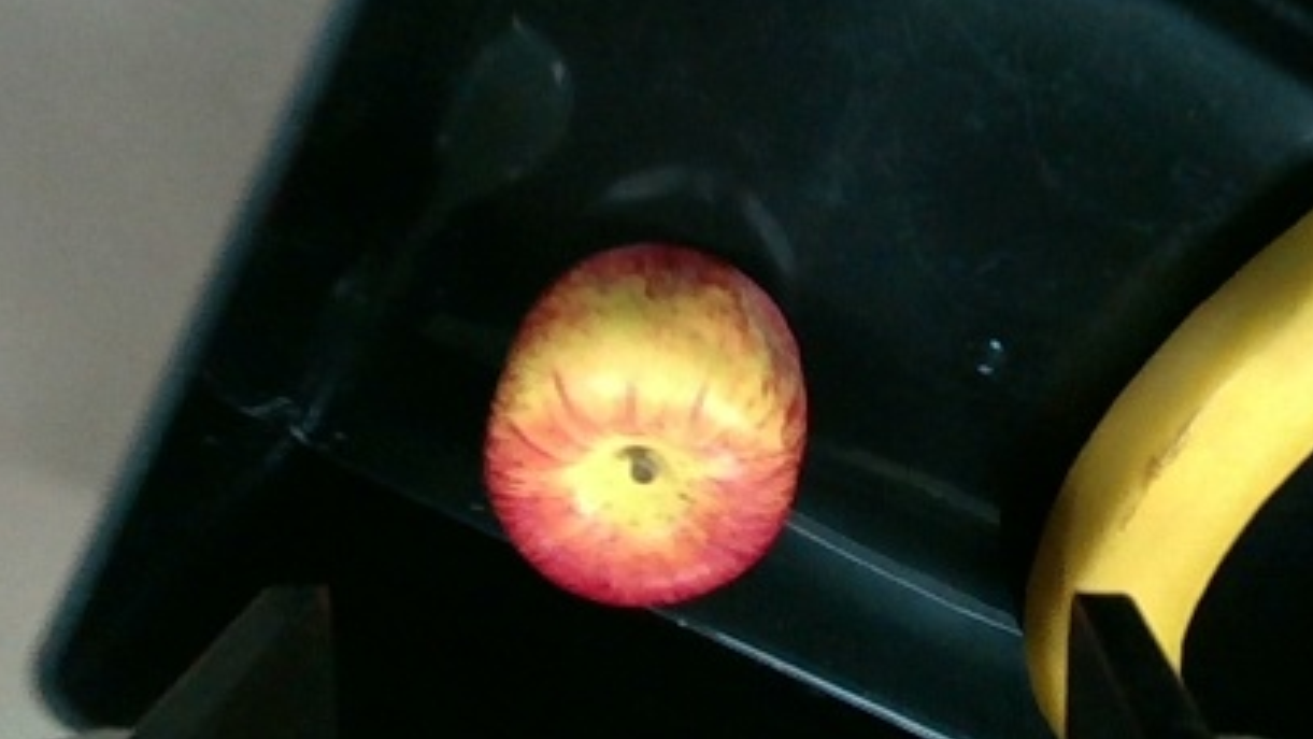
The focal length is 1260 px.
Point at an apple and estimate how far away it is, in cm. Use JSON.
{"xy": [643, 450], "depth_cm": 25.6}
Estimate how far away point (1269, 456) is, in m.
0.29
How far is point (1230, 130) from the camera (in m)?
0.31
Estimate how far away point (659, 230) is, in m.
0.31
